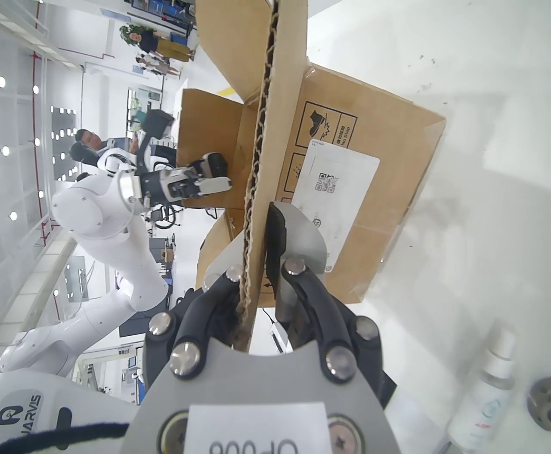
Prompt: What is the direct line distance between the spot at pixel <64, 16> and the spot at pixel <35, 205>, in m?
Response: They're about 4.711 m apart.

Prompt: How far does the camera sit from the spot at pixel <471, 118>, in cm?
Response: Estimated at 21.9 cm.

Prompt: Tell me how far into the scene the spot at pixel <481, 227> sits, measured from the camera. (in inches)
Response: I'd say 8.4 in.

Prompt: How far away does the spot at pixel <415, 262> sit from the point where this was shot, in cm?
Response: 27.4 cm from the camera.

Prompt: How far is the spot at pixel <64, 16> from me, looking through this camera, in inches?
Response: 162.2 in from the camera.

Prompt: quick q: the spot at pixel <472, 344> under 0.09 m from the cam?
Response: no

